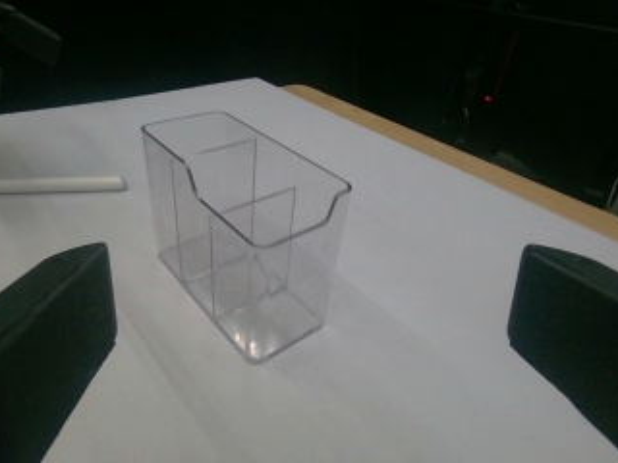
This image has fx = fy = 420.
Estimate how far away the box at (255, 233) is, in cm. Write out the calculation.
Physical size ≈ 14.8 cm
Edge pixels: (241, 122), (272, 353)
Size in pixels = √((272 - 241)² + (353 - 122)²) = 233 px
Distance from the camera = focal length · physical size / size in pixels = 420 · 14.8 / 233 = 26.7 cm
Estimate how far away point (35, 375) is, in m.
0.06
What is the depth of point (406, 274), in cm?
31.9
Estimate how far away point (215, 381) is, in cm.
23.1
